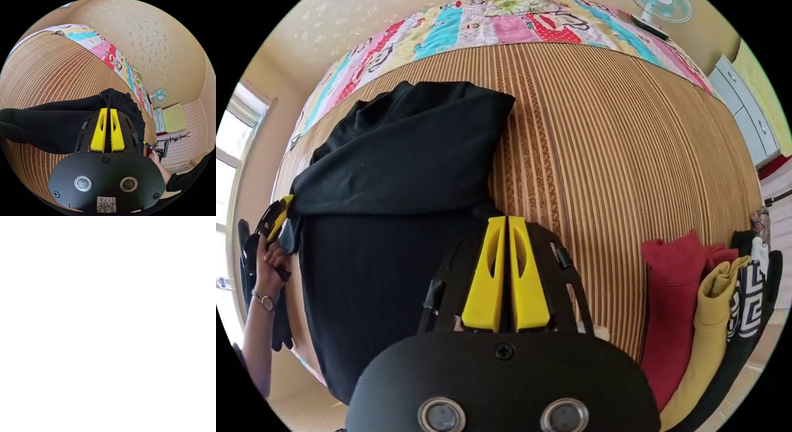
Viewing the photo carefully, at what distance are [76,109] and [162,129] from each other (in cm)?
260.7

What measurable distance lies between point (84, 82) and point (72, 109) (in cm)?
12.5

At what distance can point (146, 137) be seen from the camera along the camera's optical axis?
61.2 cm

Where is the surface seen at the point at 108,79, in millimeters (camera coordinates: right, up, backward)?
(-3, 170, -331)

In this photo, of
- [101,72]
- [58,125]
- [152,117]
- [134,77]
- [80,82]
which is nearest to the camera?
[58,125]

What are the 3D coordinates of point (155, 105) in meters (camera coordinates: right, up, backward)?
(1.802, 0.187, -2.038)

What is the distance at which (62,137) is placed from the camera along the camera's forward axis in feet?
0.354

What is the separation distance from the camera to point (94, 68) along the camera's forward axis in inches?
10.80

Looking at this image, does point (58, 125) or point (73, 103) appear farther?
point (73, 103)

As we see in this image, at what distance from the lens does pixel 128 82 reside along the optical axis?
0.576m

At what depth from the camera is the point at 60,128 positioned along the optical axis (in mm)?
110

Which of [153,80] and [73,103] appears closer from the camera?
[73,103]

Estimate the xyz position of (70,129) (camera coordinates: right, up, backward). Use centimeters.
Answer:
(-9.1, -4.5, -12.8)

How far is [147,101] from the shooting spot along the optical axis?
1134mm

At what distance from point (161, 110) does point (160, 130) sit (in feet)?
2.511

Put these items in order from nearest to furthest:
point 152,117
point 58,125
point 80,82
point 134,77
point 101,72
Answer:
point 58,125
point 80,82
point 101,72
point 134,77
point 152,117

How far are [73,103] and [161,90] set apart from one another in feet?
5.492

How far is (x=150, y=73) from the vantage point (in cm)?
107.0

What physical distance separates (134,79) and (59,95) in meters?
1.005

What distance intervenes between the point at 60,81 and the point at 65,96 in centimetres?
5.3

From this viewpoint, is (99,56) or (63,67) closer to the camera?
(63,67)

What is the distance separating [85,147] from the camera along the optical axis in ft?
0.196

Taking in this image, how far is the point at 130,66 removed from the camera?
3.102 ft
